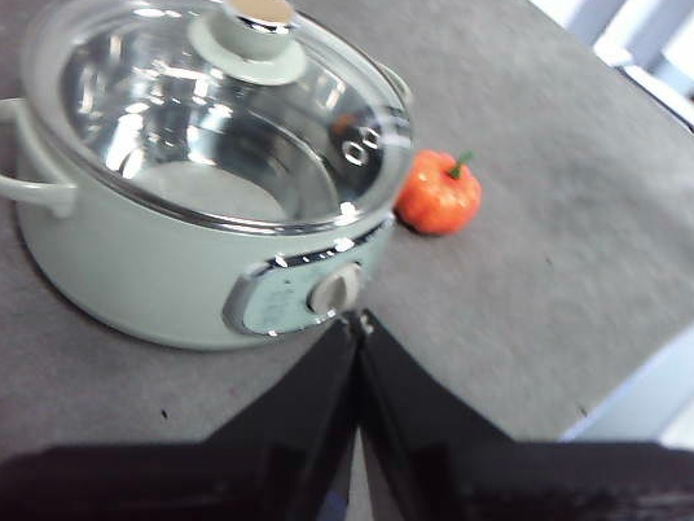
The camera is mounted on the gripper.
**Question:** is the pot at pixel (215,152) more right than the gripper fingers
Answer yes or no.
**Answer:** No.

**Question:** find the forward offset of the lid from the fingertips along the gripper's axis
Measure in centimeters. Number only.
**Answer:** 35.4

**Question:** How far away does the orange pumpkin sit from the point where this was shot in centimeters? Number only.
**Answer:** 52.5

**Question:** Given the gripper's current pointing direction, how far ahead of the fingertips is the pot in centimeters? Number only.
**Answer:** 36.7

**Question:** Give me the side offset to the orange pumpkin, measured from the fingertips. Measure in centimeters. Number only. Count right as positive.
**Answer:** 7.5

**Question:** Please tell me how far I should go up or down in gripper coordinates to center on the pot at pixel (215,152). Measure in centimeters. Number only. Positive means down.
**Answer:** 5.6

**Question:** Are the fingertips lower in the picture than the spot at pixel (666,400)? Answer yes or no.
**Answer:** No.

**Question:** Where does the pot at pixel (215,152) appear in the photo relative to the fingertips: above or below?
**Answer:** Above.

